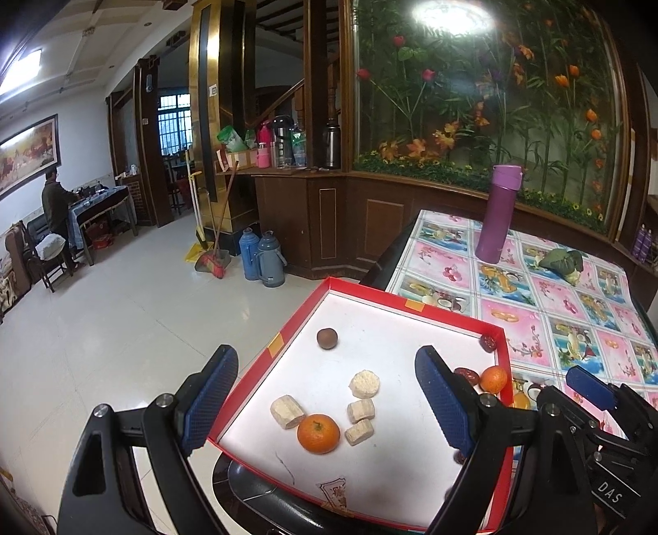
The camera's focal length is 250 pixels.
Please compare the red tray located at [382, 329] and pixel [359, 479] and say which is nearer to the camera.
Pixel [359, 479].

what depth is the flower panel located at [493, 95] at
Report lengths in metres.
0.85 m.

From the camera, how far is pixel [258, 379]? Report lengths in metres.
0.23 m.

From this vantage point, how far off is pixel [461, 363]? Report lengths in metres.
0.26 m.

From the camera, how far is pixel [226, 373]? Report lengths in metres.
0.09 m.

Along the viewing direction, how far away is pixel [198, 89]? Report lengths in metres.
1.43 m.

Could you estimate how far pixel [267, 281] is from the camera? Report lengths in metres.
1.70 m.

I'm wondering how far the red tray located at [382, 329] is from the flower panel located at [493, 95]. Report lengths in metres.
1.41 m.

